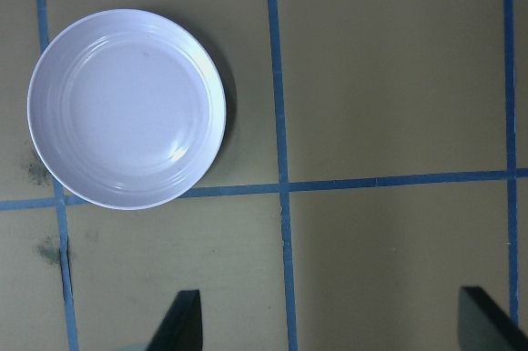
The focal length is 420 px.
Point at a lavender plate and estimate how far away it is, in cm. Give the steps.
Position in the image: (127, 109)
Opposite edges: (126, 9), (126, 209)
Span in pixels = 209 - 9 = 200 px
True span: about 19.8 cm
Depth = focal length * true span / span in pixels = 420 * 19.8 / 200 = 41.6 cm
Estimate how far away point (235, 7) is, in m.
0.43
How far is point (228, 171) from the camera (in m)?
0.44
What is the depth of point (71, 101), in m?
0.43
